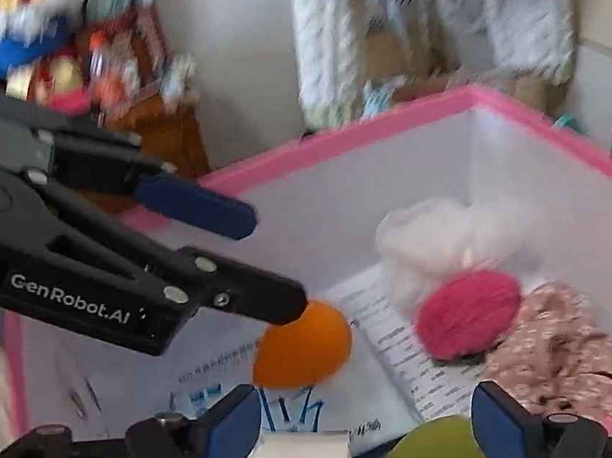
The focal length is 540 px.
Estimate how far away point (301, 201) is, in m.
0.295
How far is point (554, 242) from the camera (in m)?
0.299
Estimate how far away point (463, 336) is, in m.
0.274
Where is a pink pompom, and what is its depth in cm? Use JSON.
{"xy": [468, 314], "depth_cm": 27.4}
